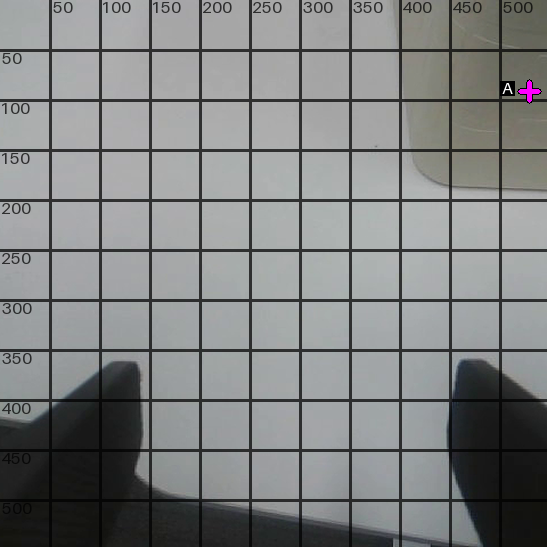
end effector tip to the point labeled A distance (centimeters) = 29.6
